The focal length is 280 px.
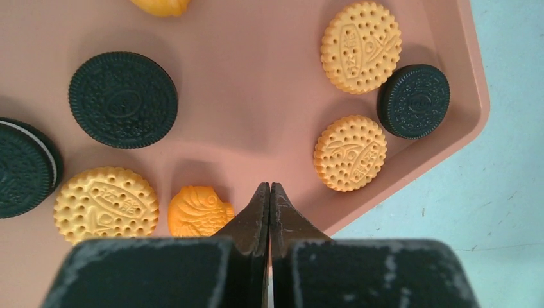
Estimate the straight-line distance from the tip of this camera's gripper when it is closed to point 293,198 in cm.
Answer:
3.6

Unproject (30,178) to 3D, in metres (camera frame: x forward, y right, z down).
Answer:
(0.126, -0.112, 0.011)

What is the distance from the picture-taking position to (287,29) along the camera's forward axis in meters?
0.15

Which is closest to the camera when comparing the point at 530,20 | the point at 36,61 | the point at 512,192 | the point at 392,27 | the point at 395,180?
the point at 36,61

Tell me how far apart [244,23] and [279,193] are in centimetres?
8.8

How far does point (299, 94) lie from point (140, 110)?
85 mm

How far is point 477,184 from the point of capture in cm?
24.4

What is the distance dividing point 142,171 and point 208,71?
6.5 cm

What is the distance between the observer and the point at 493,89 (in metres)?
0.21

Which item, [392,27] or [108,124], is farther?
[392,27]

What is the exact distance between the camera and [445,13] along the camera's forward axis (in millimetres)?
161

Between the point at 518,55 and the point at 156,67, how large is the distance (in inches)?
10.20

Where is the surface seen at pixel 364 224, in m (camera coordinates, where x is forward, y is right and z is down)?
(0.225, 0.075, 0.057)

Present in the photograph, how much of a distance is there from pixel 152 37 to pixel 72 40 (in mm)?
35

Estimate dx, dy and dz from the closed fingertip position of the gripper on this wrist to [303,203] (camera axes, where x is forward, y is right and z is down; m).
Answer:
(0.033, 0.022, 0.014)

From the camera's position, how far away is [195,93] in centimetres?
14.4

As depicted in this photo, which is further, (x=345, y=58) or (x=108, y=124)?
(x=345, y=58)

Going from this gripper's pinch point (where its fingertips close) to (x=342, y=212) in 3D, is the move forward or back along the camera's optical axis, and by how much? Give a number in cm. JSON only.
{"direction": "forward", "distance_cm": 2.6}

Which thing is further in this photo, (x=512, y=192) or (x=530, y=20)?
(x=512, y=192)

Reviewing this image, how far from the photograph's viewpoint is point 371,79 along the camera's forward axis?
6.23 inches

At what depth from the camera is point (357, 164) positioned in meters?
0.17

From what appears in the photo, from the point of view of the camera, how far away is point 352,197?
17.9cm

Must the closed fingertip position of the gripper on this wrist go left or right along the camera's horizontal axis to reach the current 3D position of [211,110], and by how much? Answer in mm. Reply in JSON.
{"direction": "left", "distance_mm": 32}

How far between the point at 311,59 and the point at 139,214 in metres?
0.12

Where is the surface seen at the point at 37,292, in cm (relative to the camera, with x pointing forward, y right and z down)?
(15.4, -13.2, 7.7)

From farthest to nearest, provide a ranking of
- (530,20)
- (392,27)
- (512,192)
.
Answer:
(512,192)
(530,20)
(392,27)

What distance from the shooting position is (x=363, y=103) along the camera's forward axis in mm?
172
